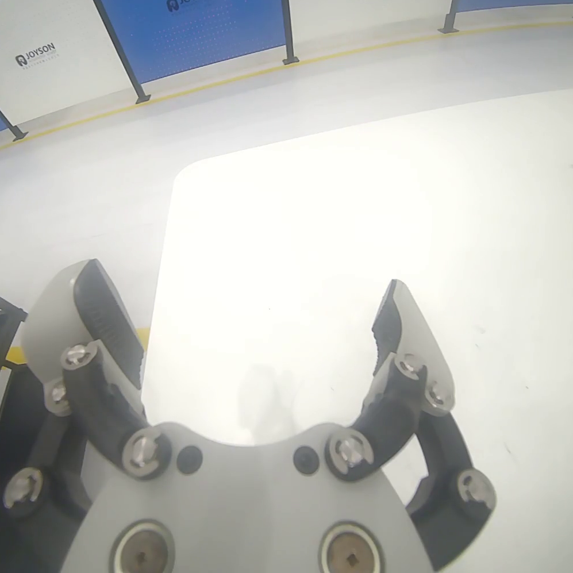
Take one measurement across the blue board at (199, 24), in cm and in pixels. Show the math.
Actual size ≈ 128.9 cm
Opposite edges: (111, 24), (283, 24)
Apparent size = 283 - 111 = 172 px
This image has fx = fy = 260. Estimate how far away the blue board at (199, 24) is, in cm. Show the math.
Depth = focal length * actual size / apparent size = 260 * 128.9 / 172 = 194.8 cm
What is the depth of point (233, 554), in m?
0.050
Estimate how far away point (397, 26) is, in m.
2.008
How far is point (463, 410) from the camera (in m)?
0.186
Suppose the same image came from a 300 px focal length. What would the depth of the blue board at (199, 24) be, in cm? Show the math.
Depth = focal length * actual size / apparent size = 300 * 128.9 / 172 = 224.8 cm
